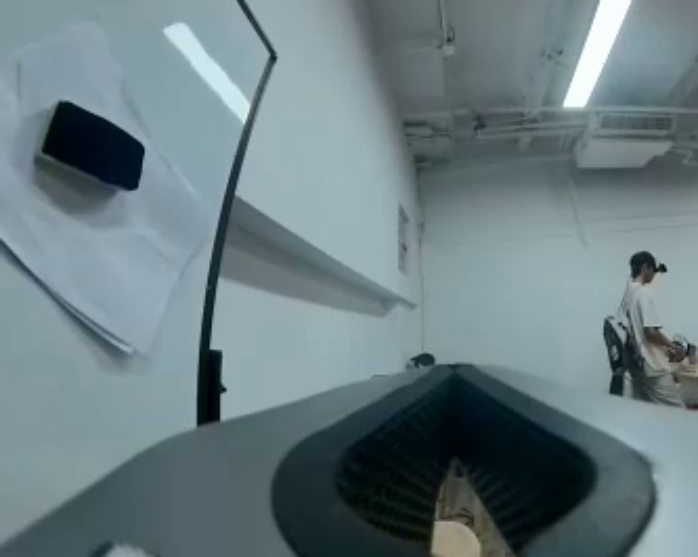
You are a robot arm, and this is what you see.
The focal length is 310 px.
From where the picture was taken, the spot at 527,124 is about 2397 millimeters away.
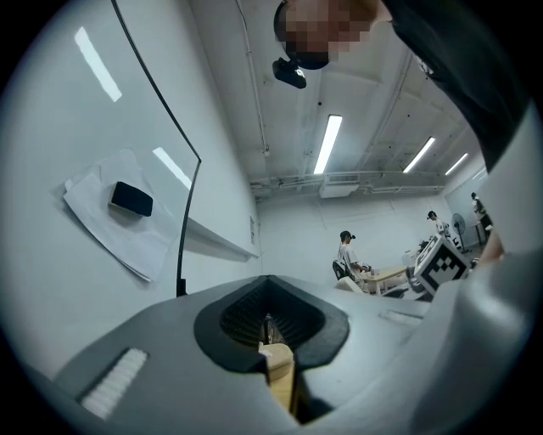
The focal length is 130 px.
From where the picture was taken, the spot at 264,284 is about 99 millimeters away.
